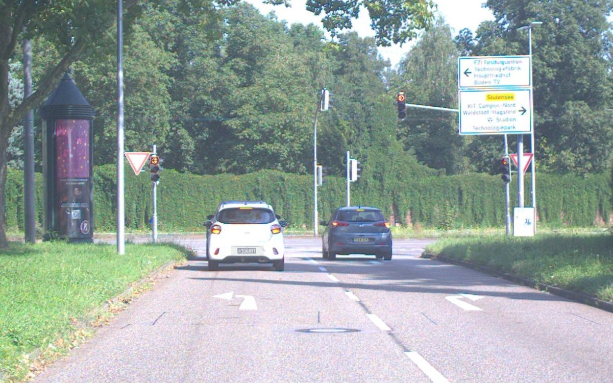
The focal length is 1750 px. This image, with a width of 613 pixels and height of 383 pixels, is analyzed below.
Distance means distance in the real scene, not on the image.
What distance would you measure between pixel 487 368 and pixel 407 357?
1.20 metres

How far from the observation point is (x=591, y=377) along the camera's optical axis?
49.5 ft

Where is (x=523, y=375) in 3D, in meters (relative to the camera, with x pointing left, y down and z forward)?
(-1.88, 1.58, 15.13)

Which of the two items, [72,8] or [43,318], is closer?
[43,318]

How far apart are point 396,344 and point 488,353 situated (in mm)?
999

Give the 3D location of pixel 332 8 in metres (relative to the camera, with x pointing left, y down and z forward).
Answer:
(-0.69, -4.81, 46.53)

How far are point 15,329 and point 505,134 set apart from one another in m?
38.7

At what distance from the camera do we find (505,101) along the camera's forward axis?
53.3m

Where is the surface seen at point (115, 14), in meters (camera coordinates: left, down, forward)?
(4.44, -4.09, 40.72)

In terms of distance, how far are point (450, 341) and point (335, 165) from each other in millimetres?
60042

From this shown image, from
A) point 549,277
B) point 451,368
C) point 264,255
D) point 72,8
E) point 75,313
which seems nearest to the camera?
point 451,368

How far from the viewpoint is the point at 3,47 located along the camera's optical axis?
137 feet

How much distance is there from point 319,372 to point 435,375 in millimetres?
1004

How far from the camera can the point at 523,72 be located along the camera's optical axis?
53250 millimetres

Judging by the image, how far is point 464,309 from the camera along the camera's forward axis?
24674mm

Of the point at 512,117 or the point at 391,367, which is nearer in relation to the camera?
the point at 391,367

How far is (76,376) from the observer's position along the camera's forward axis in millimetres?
14816

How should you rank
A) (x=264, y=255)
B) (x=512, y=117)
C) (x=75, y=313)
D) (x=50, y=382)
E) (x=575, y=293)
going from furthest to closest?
(x=512, y=117)
(x=264, y=255)
(x=575, y=293)
(x=75, y=313)
(x=50, y=382)

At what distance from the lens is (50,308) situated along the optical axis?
18932 mm

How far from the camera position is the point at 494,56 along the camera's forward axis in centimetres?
5334

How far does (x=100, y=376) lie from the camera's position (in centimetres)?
1479

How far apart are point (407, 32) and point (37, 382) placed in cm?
3126
